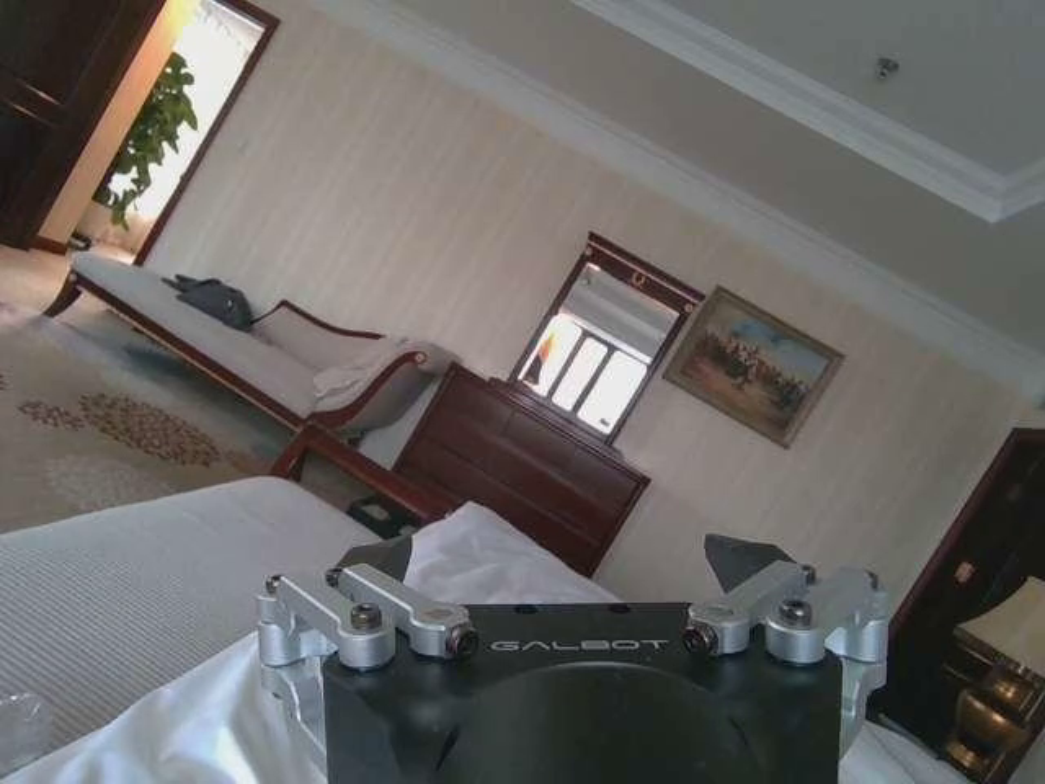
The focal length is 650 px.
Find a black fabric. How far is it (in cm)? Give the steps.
Location: (219, 301)
Edge pixels: (175, 276), (252, 318)
Size in the image = sqrt((252 - 175)**2 + (318 - 276)**2) = 88 px
Physical size ~ 50.8 cm
Distance = focal length * physical size / size in the image = 650 * 50.8 / 88 = 375.2 cm
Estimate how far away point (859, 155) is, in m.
2.64
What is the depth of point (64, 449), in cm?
212.1
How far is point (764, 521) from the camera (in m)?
3.57
